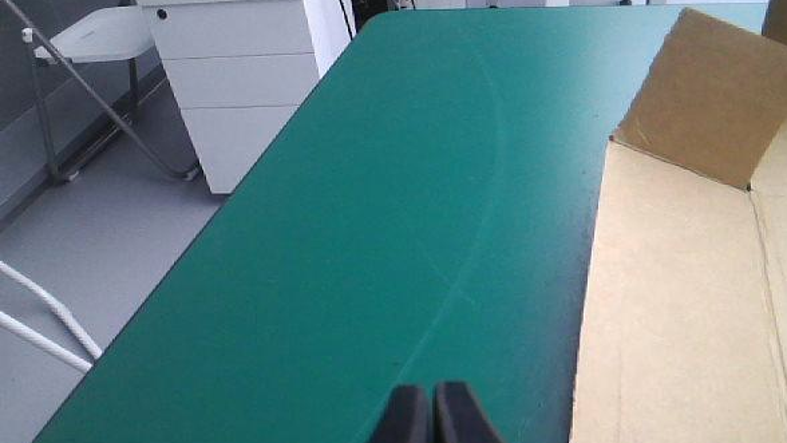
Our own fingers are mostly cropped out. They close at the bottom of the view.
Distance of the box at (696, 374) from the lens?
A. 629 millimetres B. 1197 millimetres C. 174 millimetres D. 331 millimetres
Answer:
D
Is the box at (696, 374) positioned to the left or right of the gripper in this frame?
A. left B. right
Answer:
B
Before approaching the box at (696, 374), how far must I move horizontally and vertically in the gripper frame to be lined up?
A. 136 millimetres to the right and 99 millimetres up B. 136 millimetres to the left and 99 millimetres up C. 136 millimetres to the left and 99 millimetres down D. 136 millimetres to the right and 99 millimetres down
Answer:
D
